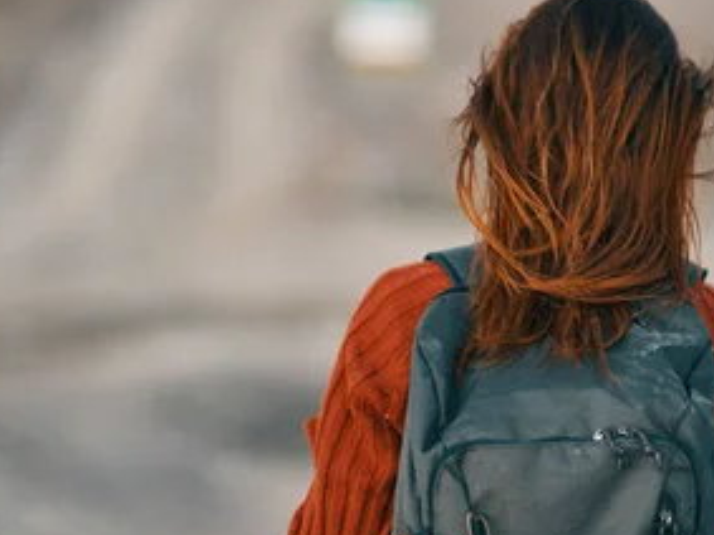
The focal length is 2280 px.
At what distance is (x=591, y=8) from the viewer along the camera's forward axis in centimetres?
217

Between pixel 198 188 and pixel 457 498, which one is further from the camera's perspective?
pixel 198 188

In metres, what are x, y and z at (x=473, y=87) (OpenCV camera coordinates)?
(0.11, -0.18, 2.25)

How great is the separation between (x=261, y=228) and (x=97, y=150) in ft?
9.31

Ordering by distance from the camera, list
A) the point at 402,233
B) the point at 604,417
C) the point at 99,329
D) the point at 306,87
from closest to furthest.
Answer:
the point at 604,417, the point at 99,329, the point at 402,233, the point at 306,87

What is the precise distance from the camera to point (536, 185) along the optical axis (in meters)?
2.17

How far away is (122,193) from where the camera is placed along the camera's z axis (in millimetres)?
14061

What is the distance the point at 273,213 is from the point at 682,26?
8390mm

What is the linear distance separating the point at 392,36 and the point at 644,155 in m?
17.0

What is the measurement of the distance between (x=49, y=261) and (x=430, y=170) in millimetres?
3793

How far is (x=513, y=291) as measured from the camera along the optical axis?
7.09 ft

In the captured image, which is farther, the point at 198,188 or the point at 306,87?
the point at 306,87

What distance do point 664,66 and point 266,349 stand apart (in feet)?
26.7

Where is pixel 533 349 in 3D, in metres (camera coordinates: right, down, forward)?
(0.17, 0.08, 2.17)

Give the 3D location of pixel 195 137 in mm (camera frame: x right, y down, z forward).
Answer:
(-1113, -897, 15769)

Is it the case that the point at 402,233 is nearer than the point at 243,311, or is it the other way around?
the point at 243,311

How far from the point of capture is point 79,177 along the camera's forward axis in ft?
47.9

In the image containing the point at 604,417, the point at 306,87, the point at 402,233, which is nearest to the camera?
the point at 604,417

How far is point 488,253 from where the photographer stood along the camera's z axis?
2.21 m

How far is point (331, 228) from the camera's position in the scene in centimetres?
1325

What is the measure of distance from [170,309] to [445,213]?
325 cm

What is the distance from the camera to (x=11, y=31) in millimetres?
21144

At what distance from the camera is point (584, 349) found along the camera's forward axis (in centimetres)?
216
